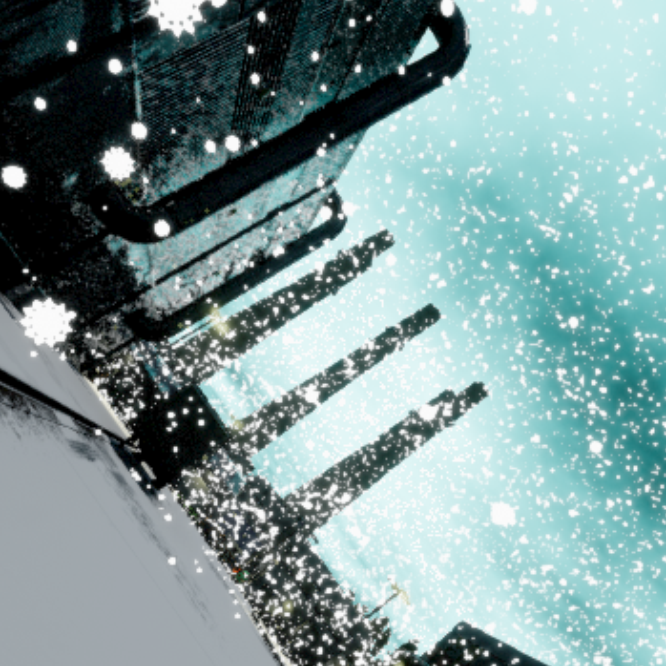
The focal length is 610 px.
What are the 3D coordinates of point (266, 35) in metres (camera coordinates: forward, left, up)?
(15.64, 1.57, 6.67)

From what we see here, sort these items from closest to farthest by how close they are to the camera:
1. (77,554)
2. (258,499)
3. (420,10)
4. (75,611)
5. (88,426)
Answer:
1. (75,611)
2. (77,554)
3. (88,426)
4. (420,10)
5. (258,499)

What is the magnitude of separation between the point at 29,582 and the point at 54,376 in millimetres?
12432

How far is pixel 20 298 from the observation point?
19879 millimetres

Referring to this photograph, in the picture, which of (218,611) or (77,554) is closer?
(77,554)

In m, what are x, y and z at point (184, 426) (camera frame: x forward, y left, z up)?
(23.80, 5.90, -3.86)

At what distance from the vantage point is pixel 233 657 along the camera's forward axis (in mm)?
13879

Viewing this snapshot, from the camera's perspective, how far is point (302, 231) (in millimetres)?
37129

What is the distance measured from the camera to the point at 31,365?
12295 millimetres

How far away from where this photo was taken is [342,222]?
110 ft

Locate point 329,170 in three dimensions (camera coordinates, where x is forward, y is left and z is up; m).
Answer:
(29.21, 0.19, 6.92)

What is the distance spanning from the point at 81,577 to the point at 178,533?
21.8 metres

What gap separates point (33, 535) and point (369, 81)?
66.5 ft

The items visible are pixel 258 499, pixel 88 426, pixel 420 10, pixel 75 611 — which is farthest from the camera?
pixel 258 499

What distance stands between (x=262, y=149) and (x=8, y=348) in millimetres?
9920

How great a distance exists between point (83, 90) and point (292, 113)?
9.12 metres

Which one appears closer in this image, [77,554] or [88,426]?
[77,554]

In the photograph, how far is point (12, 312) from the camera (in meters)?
17.0

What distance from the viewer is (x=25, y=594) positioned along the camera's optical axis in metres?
4.08

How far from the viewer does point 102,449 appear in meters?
18.2

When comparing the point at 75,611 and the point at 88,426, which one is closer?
the point at 75,611

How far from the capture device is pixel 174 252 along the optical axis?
84.3 feet

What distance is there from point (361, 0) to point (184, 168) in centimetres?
651
